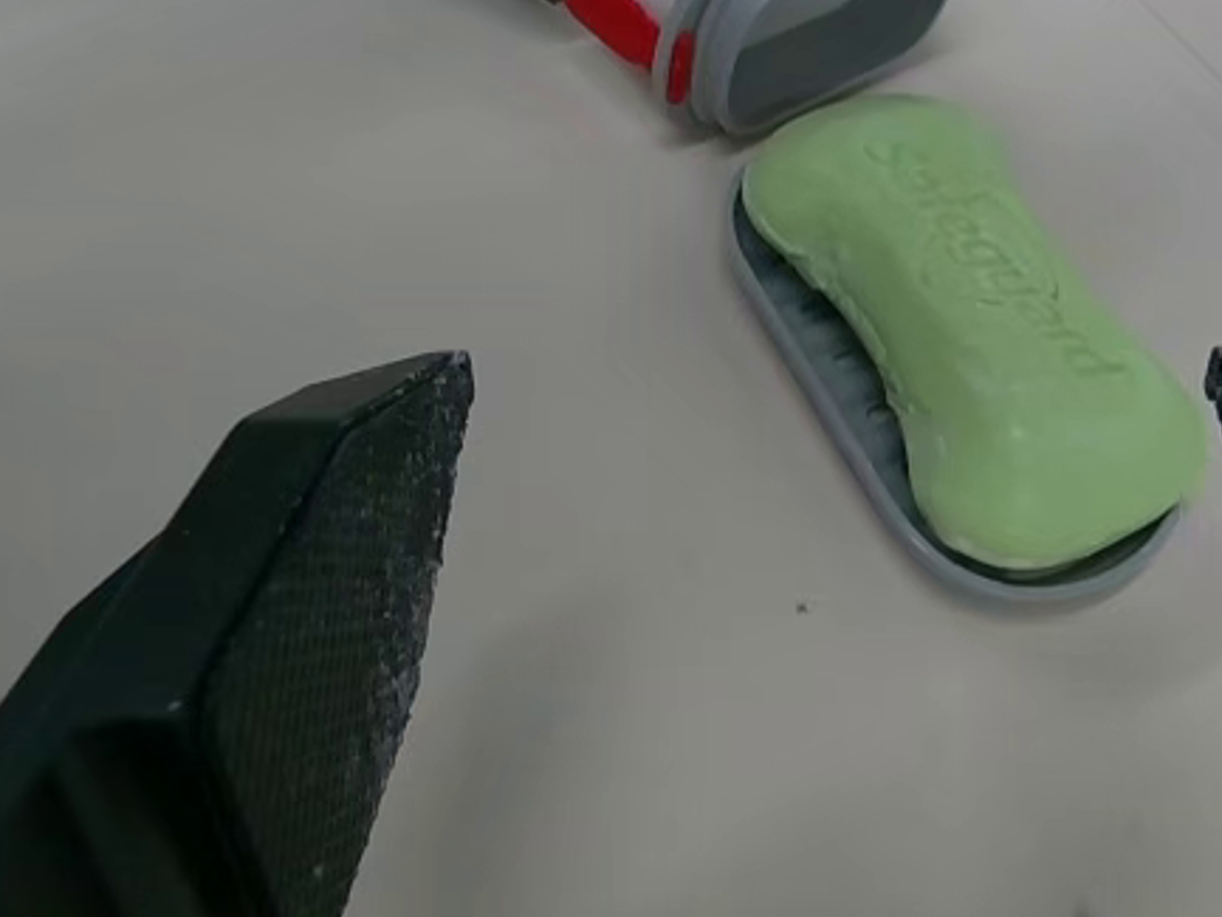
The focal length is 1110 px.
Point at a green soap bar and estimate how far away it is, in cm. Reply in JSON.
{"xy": [1054, 438], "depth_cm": 16.7}
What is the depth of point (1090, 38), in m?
0.265
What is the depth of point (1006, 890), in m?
0.139
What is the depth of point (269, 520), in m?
0.066
